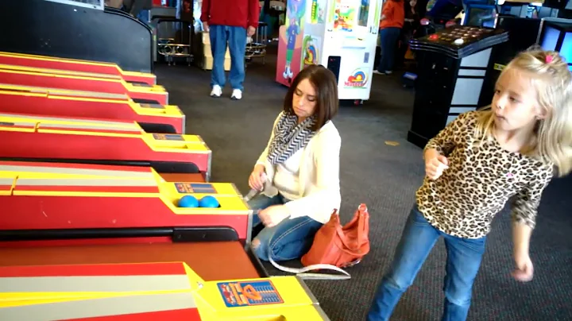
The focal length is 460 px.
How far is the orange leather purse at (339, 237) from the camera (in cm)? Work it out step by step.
Edges: (305, 253), (368, 253)
Actual size ≈ 28.4 cm
Size in pixels = 368 - 305 = 63 px
Distance = focal length * actual size / size in pixels = 460 * 28.4 / 63 = 207.4 cm
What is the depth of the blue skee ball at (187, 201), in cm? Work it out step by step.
Edges: (177, 201), (198, 201)
Actual size ≈ 4.8 cm
Size in pixels = 198 - 177 = 21 px
Distance = focal length * actual size / size in pixels = 460 * 4.8 / 21 = 105.1 cm
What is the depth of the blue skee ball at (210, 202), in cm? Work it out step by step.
Edges: (198, 203), (219, 203)
Actual size ≈ 4.8 cm
Size in pixels = 219 - 198 = 21 px
Distance = focal length * actual size / size in pixels = 460 * 4.8 / 21 = 105.1 cm
